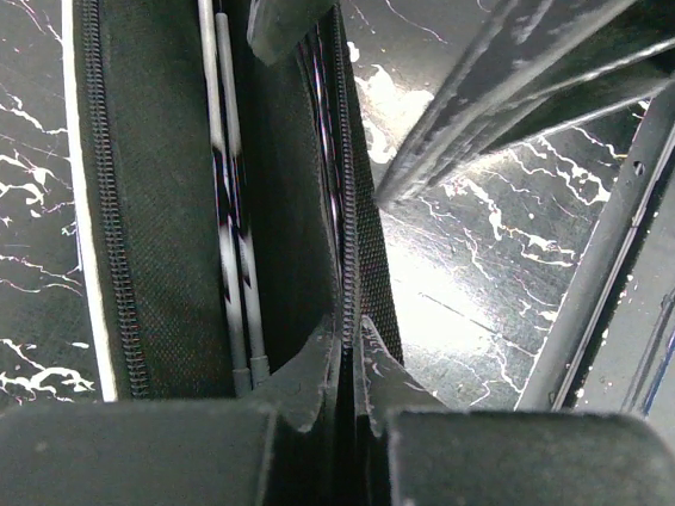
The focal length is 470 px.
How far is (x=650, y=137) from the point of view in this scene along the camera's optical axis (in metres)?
0.38

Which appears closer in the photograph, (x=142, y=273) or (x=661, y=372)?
(x=142, y=273)

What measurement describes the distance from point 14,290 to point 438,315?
274 mm

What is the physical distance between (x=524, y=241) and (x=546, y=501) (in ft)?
1.12

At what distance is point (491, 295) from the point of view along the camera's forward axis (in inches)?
13.37

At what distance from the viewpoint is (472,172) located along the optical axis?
0.34 metres

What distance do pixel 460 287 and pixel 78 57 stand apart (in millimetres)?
270

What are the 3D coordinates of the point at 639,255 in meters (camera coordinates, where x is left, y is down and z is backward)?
(-0.243, 0.002, -0.362)

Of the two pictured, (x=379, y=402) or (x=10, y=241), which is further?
(x=10, y=241)

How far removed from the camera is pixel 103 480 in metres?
0.03

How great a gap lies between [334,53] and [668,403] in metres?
0.38

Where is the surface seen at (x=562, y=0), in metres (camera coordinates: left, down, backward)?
(-0.037, -0.042, -0.076)

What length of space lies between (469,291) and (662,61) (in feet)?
0.80

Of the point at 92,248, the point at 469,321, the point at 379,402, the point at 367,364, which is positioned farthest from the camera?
the point at 469,321

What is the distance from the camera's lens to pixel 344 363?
0.340 ft

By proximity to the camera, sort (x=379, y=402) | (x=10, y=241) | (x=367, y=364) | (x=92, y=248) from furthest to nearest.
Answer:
1. (x=10, y=241)
2. (x=92, y=248)
3. (x=367, y=364)
4. (x=379, y=402)

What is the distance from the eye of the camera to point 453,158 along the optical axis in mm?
114

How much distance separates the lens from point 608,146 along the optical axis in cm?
36.3

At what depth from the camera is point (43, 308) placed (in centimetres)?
28.9

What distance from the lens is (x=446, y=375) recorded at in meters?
0.33

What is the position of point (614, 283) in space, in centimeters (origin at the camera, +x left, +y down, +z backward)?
(-22.3, 2.4, -36.3)

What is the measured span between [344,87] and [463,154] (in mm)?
59

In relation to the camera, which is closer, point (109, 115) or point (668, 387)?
point (109, 115)
